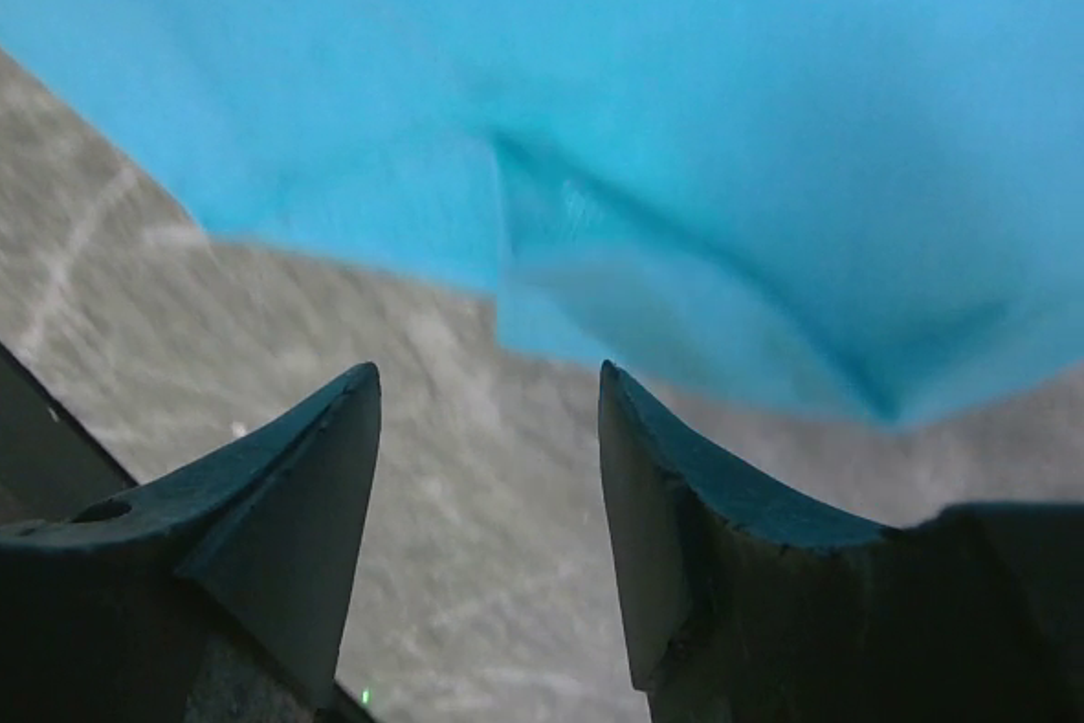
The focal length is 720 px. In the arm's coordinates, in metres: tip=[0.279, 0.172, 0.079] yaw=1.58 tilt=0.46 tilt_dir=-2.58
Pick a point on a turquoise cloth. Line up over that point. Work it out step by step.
Turquoise cloth: at (740, 118)
Going straight down, the gripper lands at: (553, 252)
Gap right in the picture ≈ 0.045 m
Gap up in the picture ≈ 0.042 m
Picture right, in the arm's axes = (cos(yaw), sin(yaw)) = (cos(1.58), sin(1.58)) = (-0.009, 1.000)
Picture up, in the arm's axes = (-sin(yaw), cos(yaw)) = (-1.000, -0.009)
Move = gap right × picture right + gap up × picture up = 0.045 × (-0.009, 1.000) + 0.042 × (-1.000, -0.009) = (-0.042, 0.045) m
Target = tip + move = (0.279, 0.172) + (-0.042, 0.045) = (0.237, 0.217) m
Length of the move = √((-0.042)² + 0.045²) = 0.062 m
Lined up already (within 0.02 m)? 0.062 ≥ 0.02, so no
